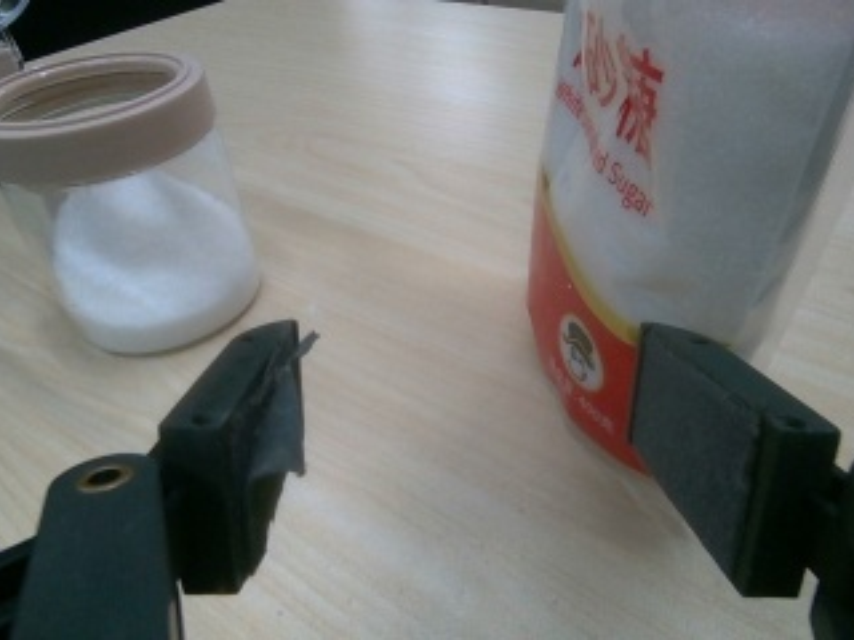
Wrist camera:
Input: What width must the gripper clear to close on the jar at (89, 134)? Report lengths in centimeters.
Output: 7.2 centimeters
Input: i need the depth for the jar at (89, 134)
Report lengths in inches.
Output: 6.6 inches
